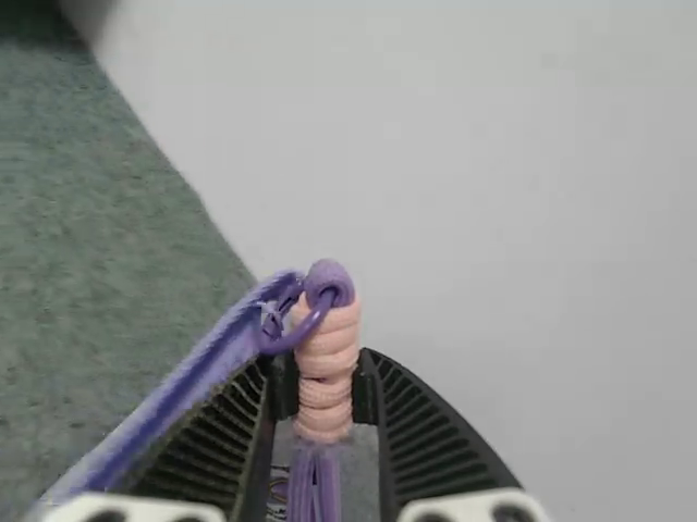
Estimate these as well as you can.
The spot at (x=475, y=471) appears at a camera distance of 8.3 centimetres.
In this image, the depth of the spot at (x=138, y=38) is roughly 44.0 centimetres.
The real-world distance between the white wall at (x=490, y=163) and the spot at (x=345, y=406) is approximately 25.3 centimetres.
